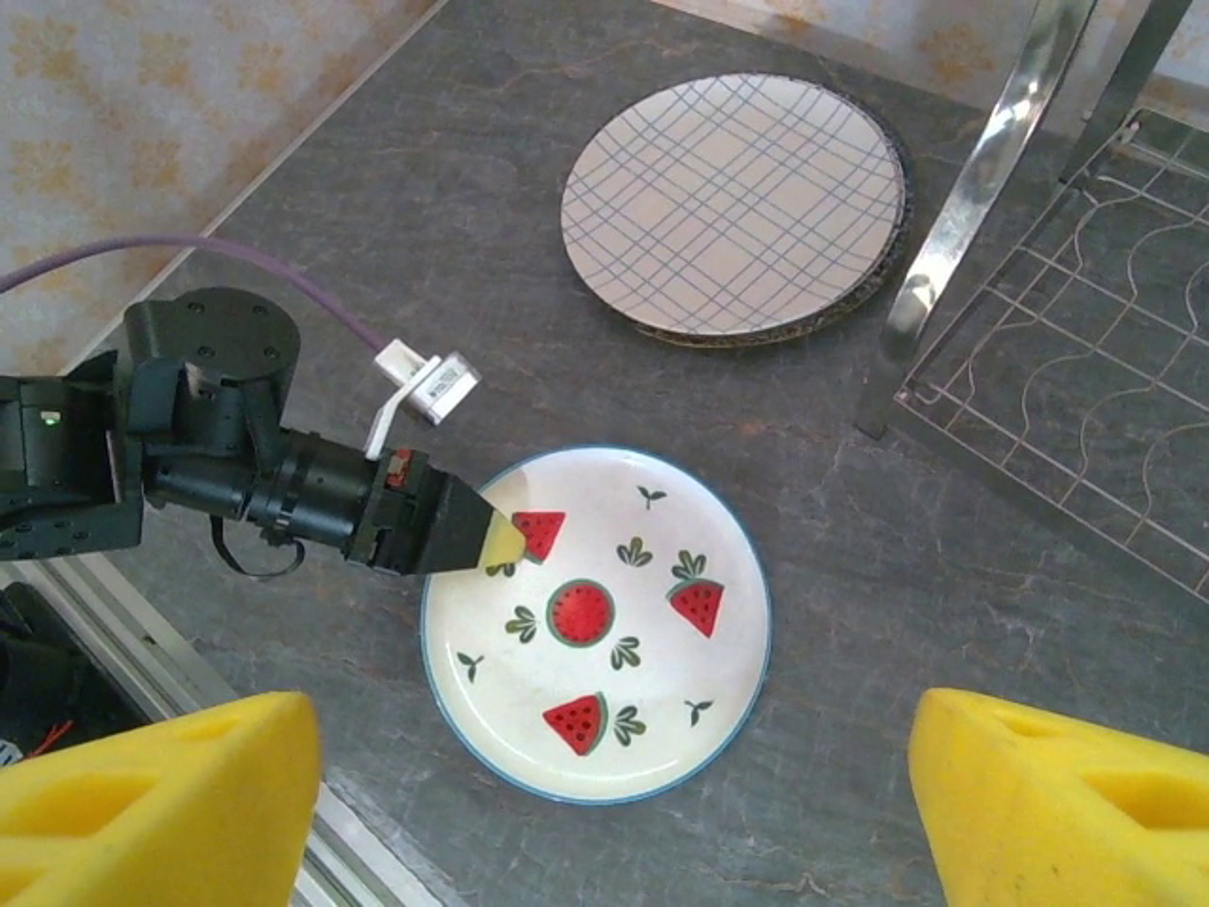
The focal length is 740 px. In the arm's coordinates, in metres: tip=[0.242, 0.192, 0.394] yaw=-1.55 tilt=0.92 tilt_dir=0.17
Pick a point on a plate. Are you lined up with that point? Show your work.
Plate: pixel (597, 666)
Spot straight below the gripper: (732, 785)
Offset right in the image ≈ -0.079 m
Offset up in the image ≈ 0.070 m
Image right, in the arm's axes = (cos(yaw), sin(yaw)) = (cos(-1.55), sin(-1.55)) = (0.021, -1.000)
Image up, in the arm's axes = (-sin(yaw), cos(yaw)) = (1.000, 0.021)
Move = offset right × image right + offset up × image up = -0.079 × (0.021, -1.000) + 0.070 × (1.000, 0.021) = (0.068, 0.080) m
Target = tip + move = (0.242, 0.192) + (0.068, 0.080) = (0.310, 0.272) m
Length of the move = √(0.068² + 0.080²) = 0.105 m
Lined up (within 0.02 m)? 0.105 ≥ 0.02, so no
